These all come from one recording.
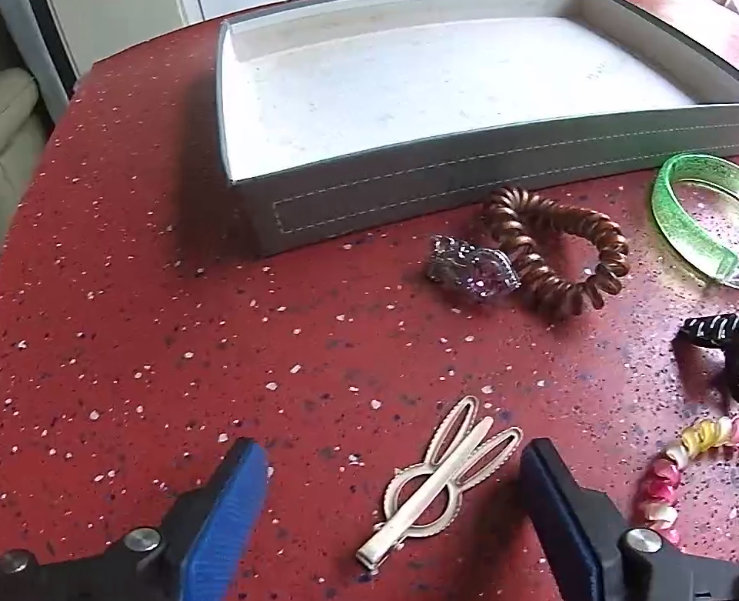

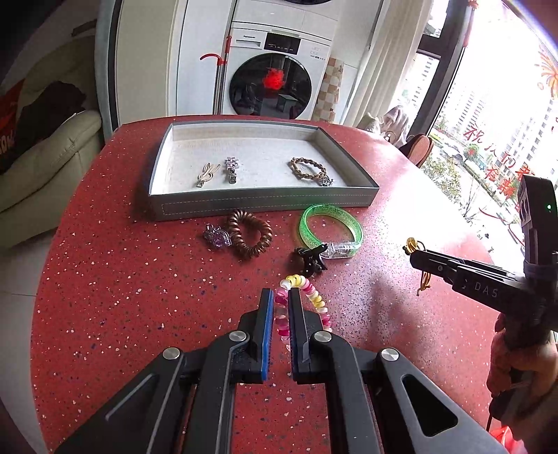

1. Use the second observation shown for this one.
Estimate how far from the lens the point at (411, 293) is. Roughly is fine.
213 mm.
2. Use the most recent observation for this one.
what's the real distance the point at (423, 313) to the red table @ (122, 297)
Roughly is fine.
309 mm.
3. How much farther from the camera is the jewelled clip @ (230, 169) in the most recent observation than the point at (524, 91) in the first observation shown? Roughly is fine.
40 mm.
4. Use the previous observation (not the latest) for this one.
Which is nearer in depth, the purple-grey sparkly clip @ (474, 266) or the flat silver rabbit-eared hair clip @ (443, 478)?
The flat silver rabbit-eared hair clip.
